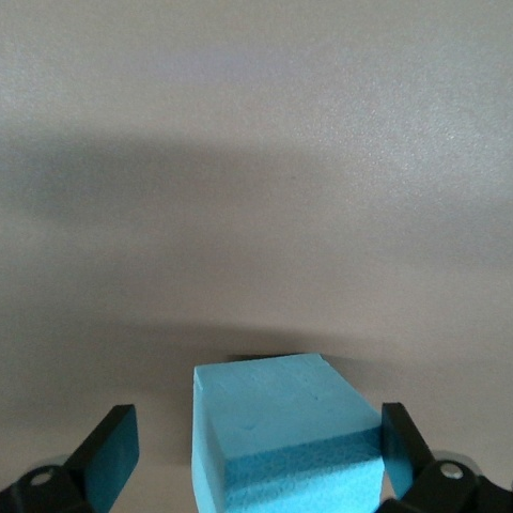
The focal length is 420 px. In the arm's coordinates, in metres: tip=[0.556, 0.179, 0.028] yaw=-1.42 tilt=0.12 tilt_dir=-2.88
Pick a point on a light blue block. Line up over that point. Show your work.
Light blue block: pixel (285, 440)
Going straight down, the gripper lands at: (259, 408)
Gap right in the picture ≈ 0.010 m
Gap up in the picture ≈ 0.006 m, after correcting for the viewing angle (in raw pixels, the point is below the landing spot)
Picture right, in the arm's axes = (cos(yaw), sin(yaw)) = (cos(-1.42), sin(-1.42)) = (0.150, -0.989)
Picture up, in the arm's axes = (-sin(yaw), cos(yaw)) = (0.989, 0.150)
Move = gap right × picture right + gap up × picture up = 0.010 × (0.150, -0.989) + 0.006 × (0.989, 0.150) = (0.007, -0.009) m
Goal = tip + move = (0.556, 0.179) + (0.007, -0.009) = (0.563, 0.170) m
Length of the move = √(0.007² + (-0.009)²) = 0.011 m
Lined up before moving (within 0.02 m)? 0.011 < 0.02, so yes
